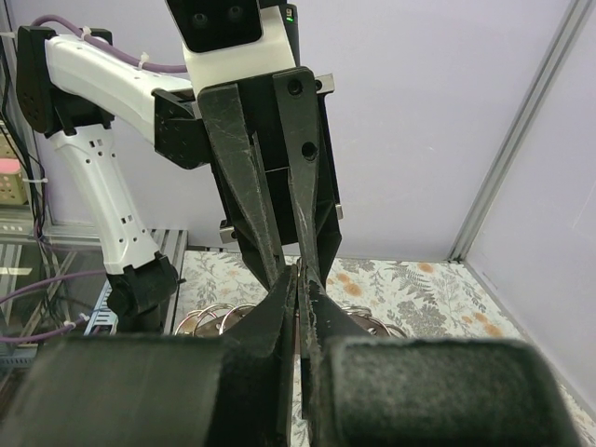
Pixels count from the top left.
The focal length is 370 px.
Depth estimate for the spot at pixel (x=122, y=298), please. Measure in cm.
50.3 cm
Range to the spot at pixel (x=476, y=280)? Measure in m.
0.903 m
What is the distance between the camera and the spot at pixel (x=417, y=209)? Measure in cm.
92.7 cm
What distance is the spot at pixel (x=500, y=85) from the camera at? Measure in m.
0.780 m
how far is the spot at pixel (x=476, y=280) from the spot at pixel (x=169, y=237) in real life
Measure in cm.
74.7 cm
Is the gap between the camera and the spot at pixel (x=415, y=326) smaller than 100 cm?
Yes
